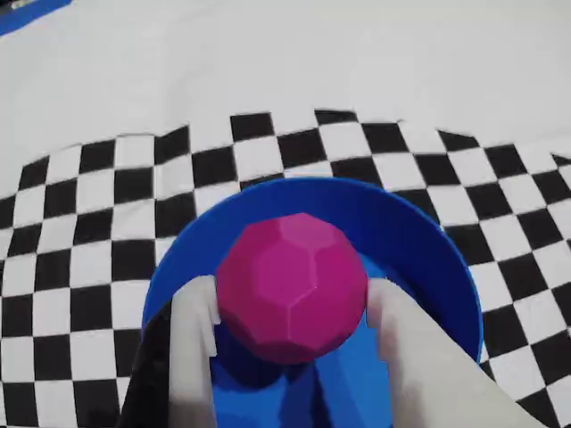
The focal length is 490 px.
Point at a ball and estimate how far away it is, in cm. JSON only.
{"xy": [292, 285], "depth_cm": 10.7}
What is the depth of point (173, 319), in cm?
10.0
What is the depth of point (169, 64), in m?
0.262
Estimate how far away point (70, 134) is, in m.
0.232
